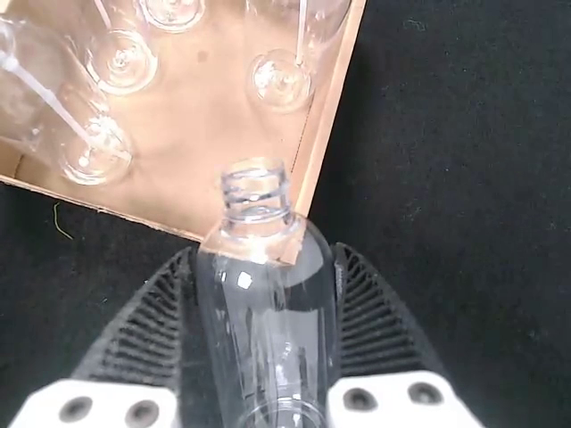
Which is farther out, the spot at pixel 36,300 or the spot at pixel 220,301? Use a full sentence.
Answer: Of the spot at pixel 36,300 and the spot at pixel 220,301, the one with the larger depth is the spot at pixel 36,300.
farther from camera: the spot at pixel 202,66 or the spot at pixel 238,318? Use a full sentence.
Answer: As for the spot at pixel 202,66 and the spot at pixel 238,318, the farther away is the spot at pixel 202,66.
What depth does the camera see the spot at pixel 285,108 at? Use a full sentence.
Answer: From the viewpoint of this photo, the spot at pixel 285,108 is 236 millimetres away.
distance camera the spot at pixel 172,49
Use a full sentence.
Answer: Along the camera's viewing axis, the spot at pixel 172,49 is 235 millimetres out.
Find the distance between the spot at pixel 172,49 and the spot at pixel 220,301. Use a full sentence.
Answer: The real-world distance between the spot at pixel 172,49 and the spot at pixel 220,301 is approximately 169 millimetres.
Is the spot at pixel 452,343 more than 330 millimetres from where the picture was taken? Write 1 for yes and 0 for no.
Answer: 0
